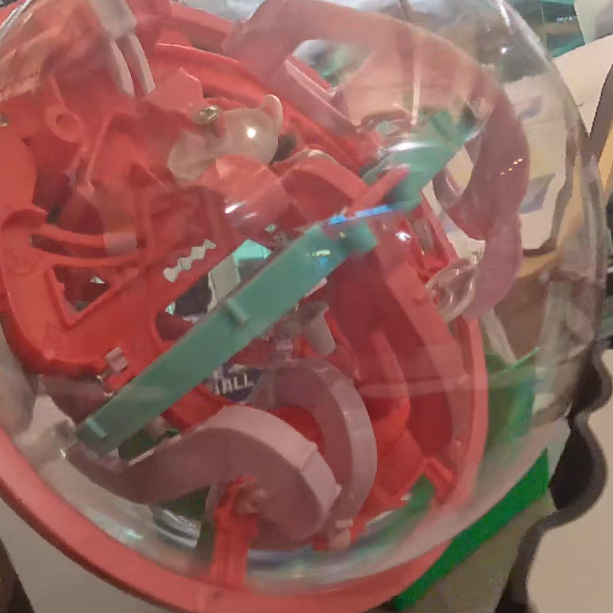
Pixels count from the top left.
pixel (381, 520) distance from lens = 10.8 cm.
pixel (370, 272) depth (from camera) = 10.6 cm.
pixel (381, 520)–pixel (103, 171) distance = 8.1 cm.
measured distance pixel (84, 143) to pixel (370, 272) = 5.6 cm.
depth reading for pixel (282, 117) = 11.2 cm.
estimated 3D distance, pixel (282, 117) to pixel (109, 410) = 6.0 cm.
pixel (109, 410) distance from viewpoint = 9.7 cm.
